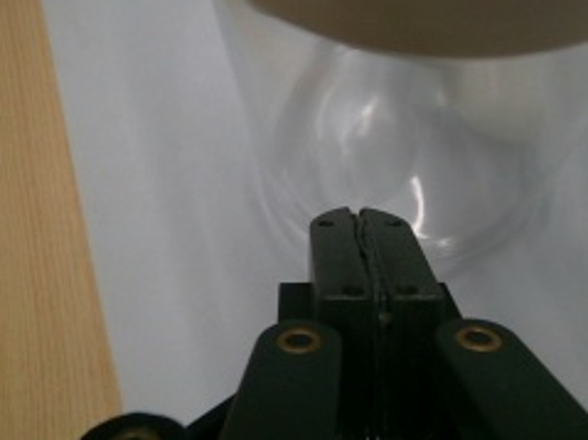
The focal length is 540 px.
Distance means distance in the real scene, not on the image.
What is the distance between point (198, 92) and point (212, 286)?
0.215ft

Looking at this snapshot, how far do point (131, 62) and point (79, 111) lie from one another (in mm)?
24

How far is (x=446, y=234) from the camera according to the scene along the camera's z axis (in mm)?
146

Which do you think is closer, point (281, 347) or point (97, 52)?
point (281, 347)

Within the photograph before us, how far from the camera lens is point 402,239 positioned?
94 mm

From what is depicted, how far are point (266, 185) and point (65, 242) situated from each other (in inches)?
2.72

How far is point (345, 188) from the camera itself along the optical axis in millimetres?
155

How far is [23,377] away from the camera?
0.162 meters

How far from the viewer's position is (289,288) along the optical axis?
0.092m

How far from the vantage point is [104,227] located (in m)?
0.169

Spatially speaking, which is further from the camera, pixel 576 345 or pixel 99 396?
pixel 99 396

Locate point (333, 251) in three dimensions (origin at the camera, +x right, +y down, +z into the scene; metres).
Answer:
(0.007, 0.005, 0.092)

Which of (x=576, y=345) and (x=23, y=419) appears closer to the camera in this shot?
(x=576, y=345)

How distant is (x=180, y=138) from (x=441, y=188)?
3.28 inches

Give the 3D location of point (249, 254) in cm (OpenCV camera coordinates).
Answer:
(-1.3, 1.0, 15.7)

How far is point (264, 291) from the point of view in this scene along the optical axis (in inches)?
6.00

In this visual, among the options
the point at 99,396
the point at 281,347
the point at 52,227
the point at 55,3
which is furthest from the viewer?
the point at 55,3

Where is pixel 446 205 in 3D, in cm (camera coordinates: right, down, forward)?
(4.3, -0.4, 14.8)

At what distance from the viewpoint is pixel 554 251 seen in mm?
138

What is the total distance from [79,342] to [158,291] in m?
0.029

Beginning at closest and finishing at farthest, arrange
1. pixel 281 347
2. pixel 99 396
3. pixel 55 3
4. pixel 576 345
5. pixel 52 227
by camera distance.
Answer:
pixel 281 347 < pixel 576 345 < pixel 99 396 < pixel 52 227 < pixel 55 3

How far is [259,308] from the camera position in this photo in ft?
0.497

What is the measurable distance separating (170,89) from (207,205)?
4.5 cm
